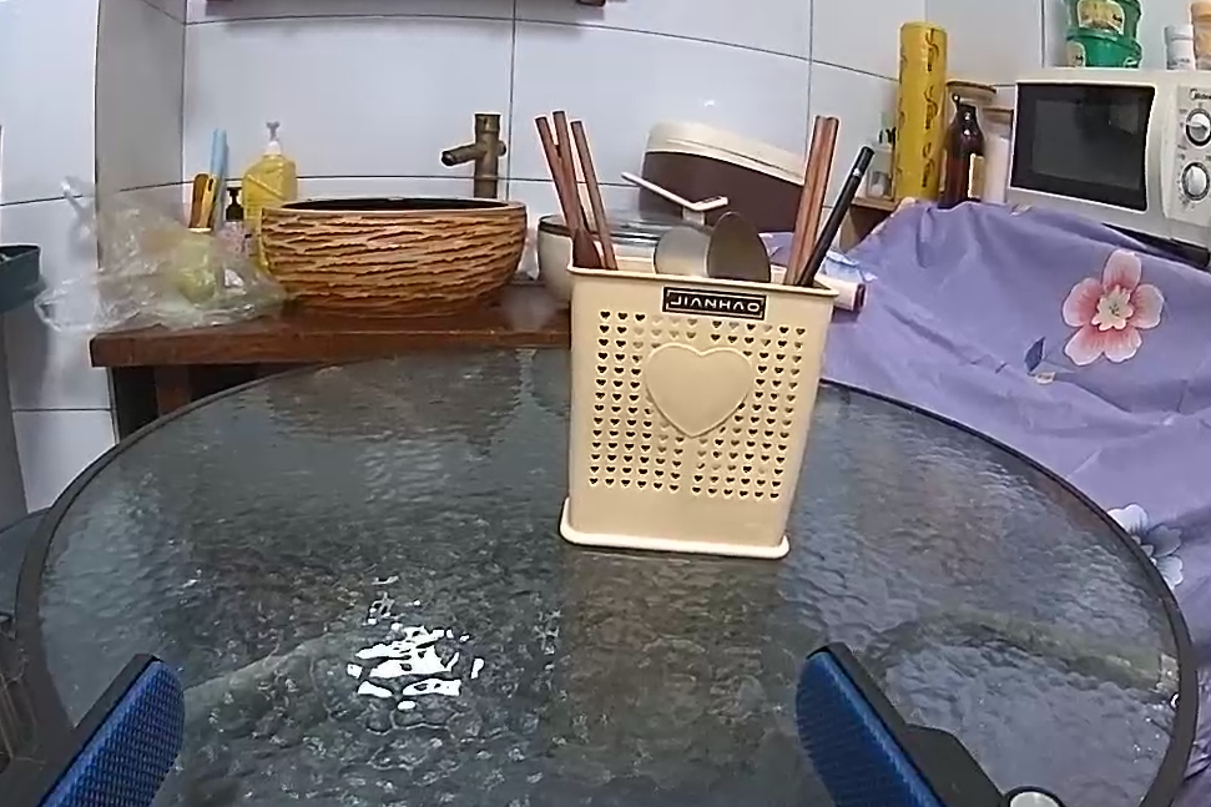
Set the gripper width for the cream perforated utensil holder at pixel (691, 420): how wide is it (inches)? About 5.1 in
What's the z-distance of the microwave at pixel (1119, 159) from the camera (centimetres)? About 77.1 cm
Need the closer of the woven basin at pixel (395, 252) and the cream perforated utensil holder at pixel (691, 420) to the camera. The cream perforated utensil holder
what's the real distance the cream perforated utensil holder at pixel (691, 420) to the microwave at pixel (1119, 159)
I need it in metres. About 0.963 m
